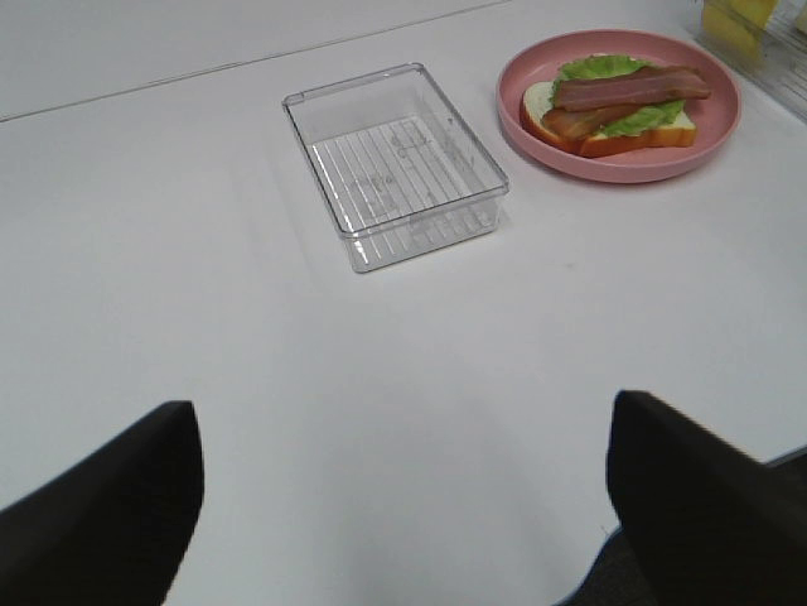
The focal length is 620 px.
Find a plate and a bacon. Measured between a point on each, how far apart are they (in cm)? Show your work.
Plate: pixel (715, 114), depth ≈ 55.2 cm
Bacon: pixel (651, 85), depth ≈ 54.8 cm
Difference in the image plane ≈ 6.3 cm
Depth difference = 55.2 − 54.8 = 0.4 cm
Distance = √(difference in the image plane² + depth difference²) = √(6.3² + 0.4²) = 6.3 cm
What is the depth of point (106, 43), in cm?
73.5
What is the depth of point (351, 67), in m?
0.670
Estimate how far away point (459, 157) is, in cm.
54.5
